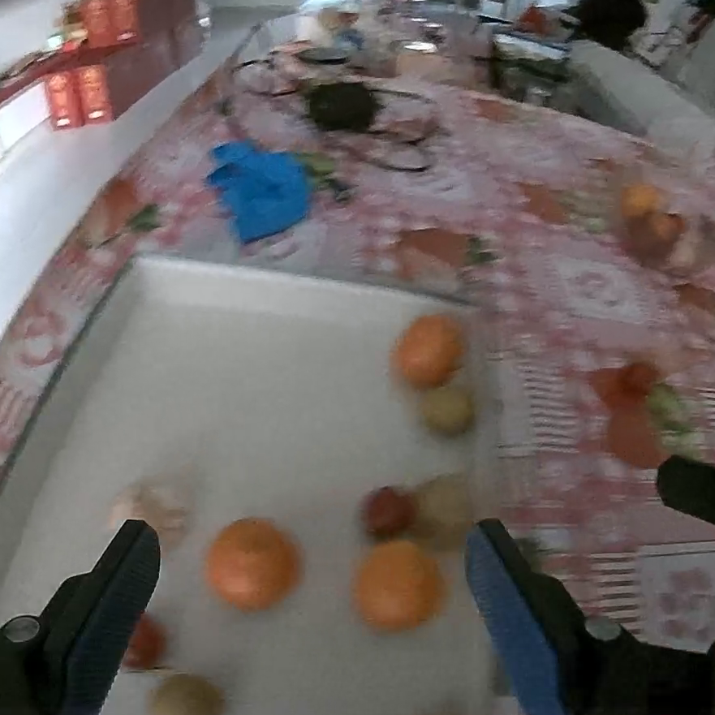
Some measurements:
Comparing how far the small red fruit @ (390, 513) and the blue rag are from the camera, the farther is the blue rag.
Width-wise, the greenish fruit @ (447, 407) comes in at 3 cm.
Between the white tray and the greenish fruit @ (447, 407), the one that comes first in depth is the greenish fruit.
